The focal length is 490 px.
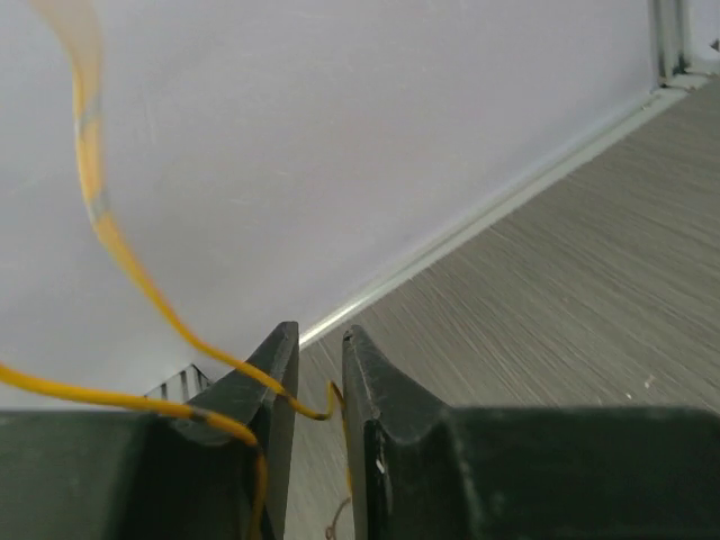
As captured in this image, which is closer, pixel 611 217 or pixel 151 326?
pixel 611 217

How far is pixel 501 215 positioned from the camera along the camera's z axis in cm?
55.7

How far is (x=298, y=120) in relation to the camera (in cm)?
51.8

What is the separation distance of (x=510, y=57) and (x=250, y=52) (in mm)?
301

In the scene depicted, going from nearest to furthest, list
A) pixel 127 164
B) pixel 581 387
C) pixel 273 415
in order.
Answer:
pixel 273 415, pixel 581 387, pixel 127 164

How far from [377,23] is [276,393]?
0.498m

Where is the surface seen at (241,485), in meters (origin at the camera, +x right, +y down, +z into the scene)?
(-0.014, 0.025, 0.055)

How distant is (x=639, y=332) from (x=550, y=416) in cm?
40.3

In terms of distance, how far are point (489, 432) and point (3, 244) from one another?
56.5 cm

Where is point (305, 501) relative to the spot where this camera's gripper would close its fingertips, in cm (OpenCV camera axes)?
(-3.3, 17.3, 25.2)

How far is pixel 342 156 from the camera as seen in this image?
55.5cm

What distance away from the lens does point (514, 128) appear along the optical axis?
2.041 feet

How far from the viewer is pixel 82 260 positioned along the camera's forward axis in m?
0.498

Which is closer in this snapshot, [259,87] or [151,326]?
[259,87]

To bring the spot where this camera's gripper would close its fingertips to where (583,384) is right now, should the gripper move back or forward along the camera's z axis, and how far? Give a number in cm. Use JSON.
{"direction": "forward", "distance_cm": 22.4}

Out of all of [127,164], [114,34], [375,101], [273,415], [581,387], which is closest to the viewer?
[273,415]

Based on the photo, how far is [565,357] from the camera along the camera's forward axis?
396mm

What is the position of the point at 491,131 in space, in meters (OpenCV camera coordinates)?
(0.160, -0.171, 0.611)

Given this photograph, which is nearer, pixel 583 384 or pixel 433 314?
pixel 583 384

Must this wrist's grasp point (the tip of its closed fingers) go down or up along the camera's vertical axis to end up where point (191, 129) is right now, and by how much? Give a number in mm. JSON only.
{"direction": "up", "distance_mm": 162}

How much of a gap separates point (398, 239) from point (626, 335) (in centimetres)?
30.6

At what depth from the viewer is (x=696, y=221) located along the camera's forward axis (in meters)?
0.436

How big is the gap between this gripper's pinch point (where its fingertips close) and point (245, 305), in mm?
466

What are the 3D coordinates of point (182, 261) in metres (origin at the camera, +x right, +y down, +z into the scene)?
(-0.202, -0.010, 0.541)

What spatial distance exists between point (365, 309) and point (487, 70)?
1.018 ft

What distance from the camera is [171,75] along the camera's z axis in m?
0.454

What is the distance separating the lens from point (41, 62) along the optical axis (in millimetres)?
410
